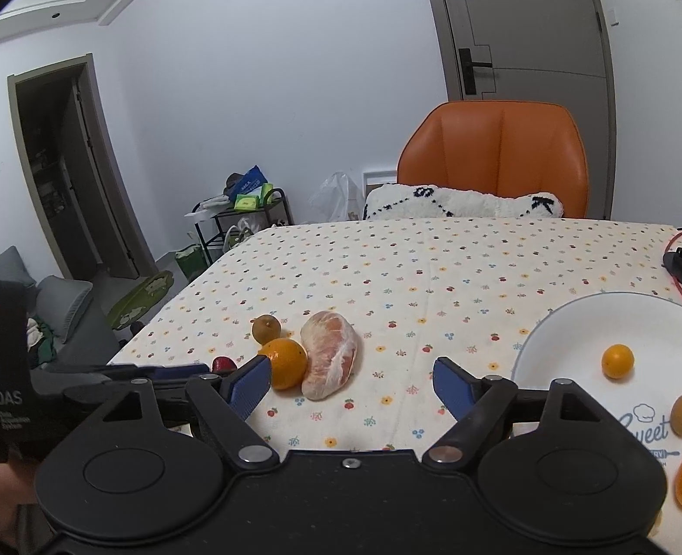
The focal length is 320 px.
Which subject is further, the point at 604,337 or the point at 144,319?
the point at 144,319

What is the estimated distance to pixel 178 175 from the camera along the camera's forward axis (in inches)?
83.08

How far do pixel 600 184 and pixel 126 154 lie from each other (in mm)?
3251

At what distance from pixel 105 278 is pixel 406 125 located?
318.9 cm

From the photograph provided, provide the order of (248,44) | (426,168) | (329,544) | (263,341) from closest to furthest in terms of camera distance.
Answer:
1. (329,544)
2. (263,341)
3. (426,168)
4. (248,44)

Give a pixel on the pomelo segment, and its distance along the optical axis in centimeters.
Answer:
[329, 352], 23.6 centimeters

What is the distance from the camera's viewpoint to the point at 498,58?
112.7 cm

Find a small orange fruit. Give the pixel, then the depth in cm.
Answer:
(618,361), 14.8 cm

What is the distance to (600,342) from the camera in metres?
0.17

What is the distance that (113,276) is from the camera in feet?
8.98

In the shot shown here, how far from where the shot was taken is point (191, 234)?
205.4 cm

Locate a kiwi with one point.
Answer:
(681,414)

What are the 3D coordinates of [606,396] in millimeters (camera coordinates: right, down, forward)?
(174, 78, 148)

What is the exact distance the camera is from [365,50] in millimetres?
1324

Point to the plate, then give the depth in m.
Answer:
(559,339), 0.176 m

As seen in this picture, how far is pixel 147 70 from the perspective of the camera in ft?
5.54

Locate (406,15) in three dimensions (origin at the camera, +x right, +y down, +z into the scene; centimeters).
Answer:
(30.2, -126.1, 115.9)

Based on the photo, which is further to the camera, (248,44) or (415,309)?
(248,44)

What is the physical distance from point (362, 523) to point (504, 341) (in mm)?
224

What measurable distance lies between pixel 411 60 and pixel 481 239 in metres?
1.37

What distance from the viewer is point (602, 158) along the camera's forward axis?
3.803 ft
